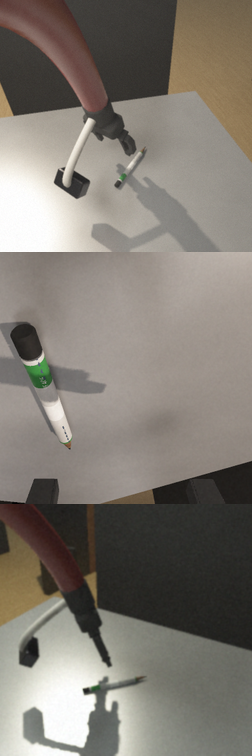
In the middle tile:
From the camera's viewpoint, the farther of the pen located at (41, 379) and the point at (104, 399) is the point at (104, 399).
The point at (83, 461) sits 9.7in from the camera.
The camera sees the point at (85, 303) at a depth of 4.0in.
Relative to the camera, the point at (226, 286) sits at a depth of 4.1in.
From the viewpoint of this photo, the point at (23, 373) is 5.1in away.
